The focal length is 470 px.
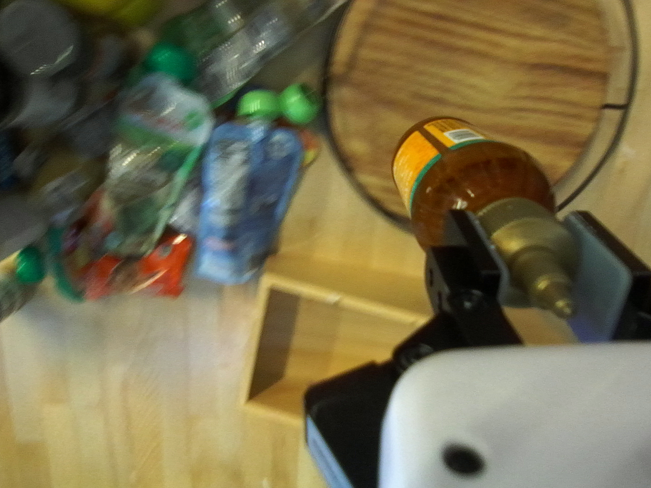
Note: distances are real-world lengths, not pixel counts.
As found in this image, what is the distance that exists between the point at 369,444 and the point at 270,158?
1.007 feet

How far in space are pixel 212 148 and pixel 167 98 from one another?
0.046 m

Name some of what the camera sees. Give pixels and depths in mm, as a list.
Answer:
- amber bottle [485, 176]: 175 mm

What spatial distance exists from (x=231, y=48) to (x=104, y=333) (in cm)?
28.5

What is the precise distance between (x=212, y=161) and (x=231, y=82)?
62 mm

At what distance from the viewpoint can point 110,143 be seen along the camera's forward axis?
0.377 metres

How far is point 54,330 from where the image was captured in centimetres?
44.5

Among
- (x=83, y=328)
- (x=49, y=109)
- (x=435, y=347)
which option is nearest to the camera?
(x=435, y=347)

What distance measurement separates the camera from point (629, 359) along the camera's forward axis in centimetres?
8.8

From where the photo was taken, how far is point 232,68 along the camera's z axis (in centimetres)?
35.4

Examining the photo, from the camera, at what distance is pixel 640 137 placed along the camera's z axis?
1.379 feet

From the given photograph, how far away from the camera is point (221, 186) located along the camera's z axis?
36.3 centimetres

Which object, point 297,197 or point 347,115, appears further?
point 297,197

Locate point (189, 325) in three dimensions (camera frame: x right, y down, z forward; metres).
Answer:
(-0.129, 0.077, 0.452)

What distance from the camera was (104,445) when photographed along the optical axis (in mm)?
489

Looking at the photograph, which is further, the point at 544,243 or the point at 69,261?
the point at 69,261

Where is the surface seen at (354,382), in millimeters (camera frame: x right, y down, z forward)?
(7, 32, 109)

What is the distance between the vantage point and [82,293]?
16.46 inches
